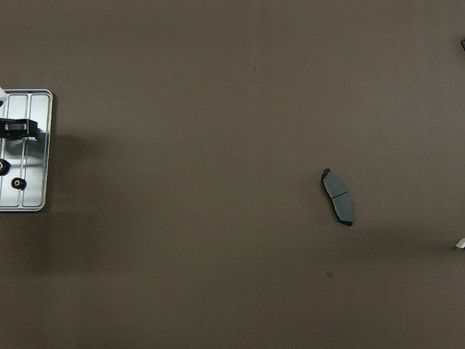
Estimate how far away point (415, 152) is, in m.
0.885
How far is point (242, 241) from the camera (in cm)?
85.5
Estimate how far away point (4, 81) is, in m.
0.893
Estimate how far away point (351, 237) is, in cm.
85.9
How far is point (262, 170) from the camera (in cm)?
87.9
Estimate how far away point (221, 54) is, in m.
0.903
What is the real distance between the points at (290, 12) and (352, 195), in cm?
40.0
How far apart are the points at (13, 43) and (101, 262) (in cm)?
48.3
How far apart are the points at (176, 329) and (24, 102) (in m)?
0.540
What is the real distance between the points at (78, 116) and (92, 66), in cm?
10.6
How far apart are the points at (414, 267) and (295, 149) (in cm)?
32.3
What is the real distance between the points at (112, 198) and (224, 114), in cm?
27.6
